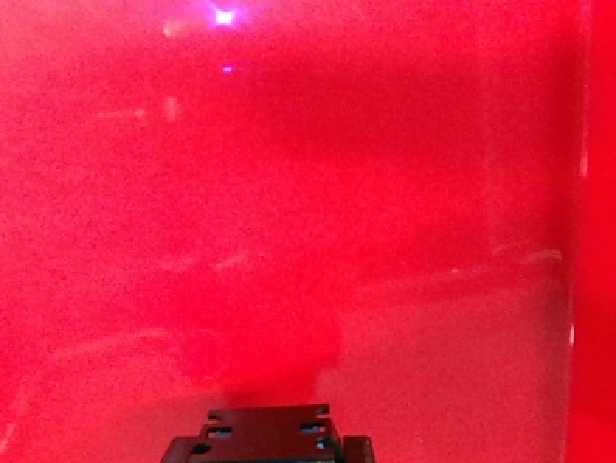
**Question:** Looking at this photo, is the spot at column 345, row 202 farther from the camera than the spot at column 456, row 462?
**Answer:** no

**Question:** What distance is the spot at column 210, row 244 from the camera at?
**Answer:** 15.9 centimetres

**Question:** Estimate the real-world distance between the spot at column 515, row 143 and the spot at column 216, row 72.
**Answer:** 7.8 centimetres

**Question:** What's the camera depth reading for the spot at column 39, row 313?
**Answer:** 16.1 centimetres

